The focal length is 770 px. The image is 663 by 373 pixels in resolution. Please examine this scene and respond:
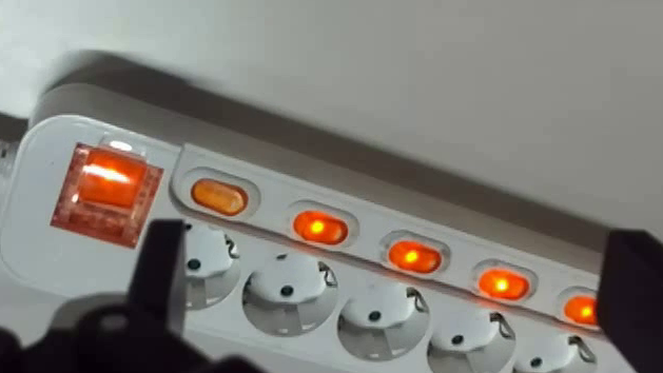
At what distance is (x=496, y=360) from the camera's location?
0.350 meters

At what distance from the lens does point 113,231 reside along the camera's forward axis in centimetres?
28.3

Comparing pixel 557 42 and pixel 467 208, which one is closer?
pixel 557 42

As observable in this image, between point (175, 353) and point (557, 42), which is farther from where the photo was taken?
point (557, 42)

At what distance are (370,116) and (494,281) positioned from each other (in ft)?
0.281

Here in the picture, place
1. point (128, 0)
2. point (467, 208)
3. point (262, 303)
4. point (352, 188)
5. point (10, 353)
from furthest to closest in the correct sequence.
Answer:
point (467, 208) → point (262, 303) → point (352, 188) → point (128, 0) → point (10, 353)

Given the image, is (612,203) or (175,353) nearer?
(175,353)

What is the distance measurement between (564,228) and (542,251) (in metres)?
0.032

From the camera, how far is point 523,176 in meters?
0.347

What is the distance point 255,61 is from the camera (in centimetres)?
30.5

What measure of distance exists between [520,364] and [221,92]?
0.599 feet

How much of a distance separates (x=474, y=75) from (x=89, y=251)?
6.72 inches

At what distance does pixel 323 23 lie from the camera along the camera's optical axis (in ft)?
0.996

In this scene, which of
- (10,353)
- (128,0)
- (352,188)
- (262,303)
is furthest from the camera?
(262,303)

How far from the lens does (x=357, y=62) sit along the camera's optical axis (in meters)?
0.314

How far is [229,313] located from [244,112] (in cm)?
8.2

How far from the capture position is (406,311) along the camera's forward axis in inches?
13.18

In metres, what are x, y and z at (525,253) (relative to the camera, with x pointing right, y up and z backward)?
(0.078, -0.027, -0.325)

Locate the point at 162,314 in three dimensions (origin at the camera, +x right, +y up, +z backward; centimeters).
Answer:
(-2.8, -2.1, -12.6)

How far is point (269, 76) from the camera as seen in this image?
1.013ft

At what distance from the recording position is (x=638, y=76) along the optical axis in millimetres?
340

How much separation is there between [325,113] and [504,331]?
0.404 feet

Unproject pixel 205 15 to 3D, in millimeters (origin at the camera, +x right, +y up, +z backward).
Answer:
(-49, 66, -293)
